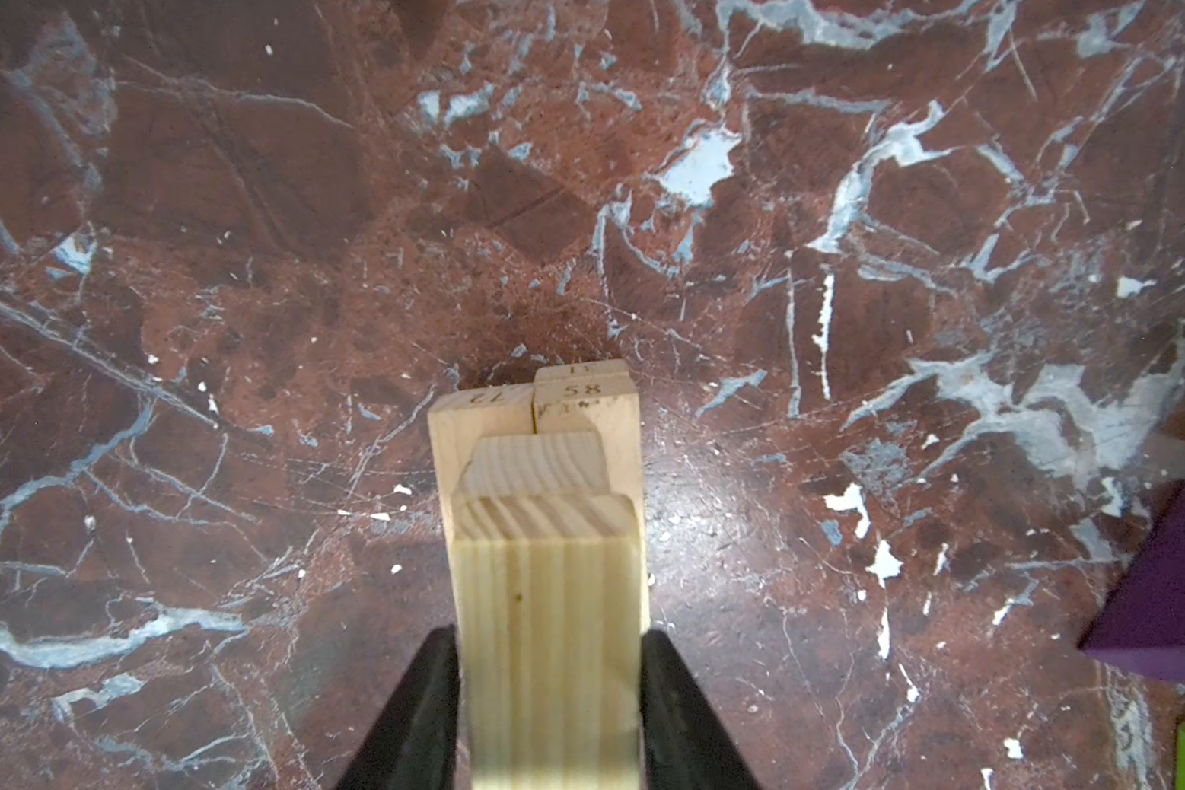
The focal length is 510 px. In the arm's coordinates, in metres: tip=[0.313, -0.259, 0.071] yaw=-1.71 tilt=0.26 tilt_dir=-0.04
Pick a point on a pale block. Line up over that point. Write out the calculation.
Pale block: at (547, 572)
Going straight down, the gripper lands at: (550, 667)
Offset right in the image ≈ 0.000 m
Offset up in the image ≈ 0.024 m
Image right, in the arm's axes = (cos(yaw), sin(yaw)) = (cos(-1.71), sin(-1.71)) = (-0.139, -0.990)
Image up, in the arm's axes = (-sin(yaw), cos(yaw)) = (0.990, -0.139)
Move = offset right × image right + offset up × image up = 0.000 × (-0.139, -0.990) + 0.024 × (0.990, -0.139) = (0.024, -0.003) m
Target = tip + move = (0.313, -0.259) + (0.024, -0.003) = (0.337, -0.262) m
Length of the move = √(0.024² + (-0.003)²) = 0.024 m
Lined up to begin with (within 0.02 m)? 0.024 ≥ 0.02, so no
